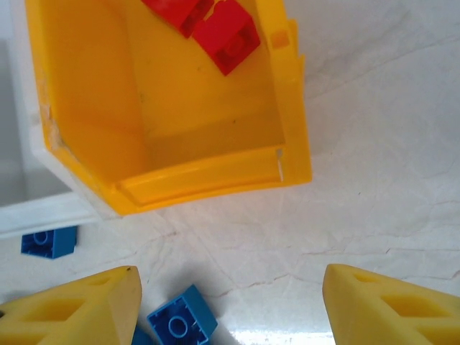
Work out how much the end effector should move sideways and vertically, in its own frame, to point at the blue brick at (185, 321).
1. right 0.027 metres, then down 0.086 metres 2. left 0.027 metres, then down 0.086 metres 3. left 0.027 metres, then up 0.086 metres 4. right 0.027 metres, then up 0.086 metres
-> 2
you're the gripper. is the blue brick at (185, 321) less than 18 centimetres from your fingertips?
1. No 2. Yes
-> 2
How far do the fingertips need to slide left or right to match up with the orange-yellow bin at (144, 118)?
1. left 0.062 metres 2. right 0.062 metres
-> 1
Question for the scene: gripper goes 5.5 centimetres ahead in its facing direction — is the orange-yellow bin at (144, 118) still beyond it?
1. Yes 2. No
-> 1
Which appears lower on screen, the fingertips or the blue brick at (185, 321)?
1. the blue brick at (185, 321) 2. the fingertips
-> 1
